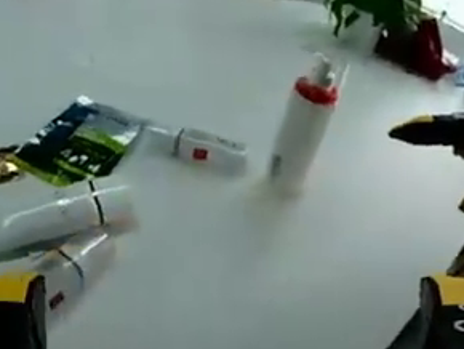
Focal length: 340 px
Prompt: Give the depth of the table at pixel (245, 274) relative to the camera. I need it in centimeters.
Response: 28.2 centimeters

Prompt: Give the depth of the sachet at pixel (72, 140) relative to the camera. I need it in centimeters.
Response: 37.4 centimeters

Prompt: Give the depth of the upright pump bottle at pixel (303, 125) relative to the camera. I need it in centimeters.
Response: 33.6 centimeters

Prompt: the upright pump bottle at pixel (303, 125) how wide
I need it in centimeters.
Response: 4.5 centimeters

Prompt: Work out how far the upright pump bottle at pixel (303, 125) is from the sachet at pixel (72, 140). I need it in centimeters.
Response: 26.6 centimeters

